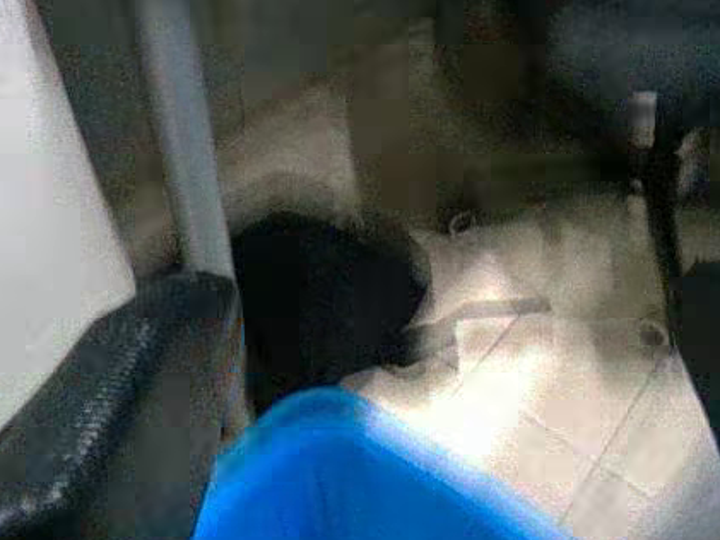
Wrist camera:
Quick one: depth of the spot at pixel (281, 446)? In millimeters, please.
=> 538 mm
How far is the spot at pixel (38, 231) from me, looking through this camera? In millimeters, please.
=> 446 mm
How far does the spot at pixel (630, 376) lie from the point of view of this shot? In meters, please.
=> 0.907 m
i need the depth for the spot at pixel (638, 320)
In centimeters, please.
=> 96.5 cm
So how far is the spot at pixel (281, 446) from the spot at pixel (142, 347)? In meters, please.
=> 0.483 m
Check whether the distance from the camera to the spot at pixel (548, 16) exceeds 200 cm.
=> no
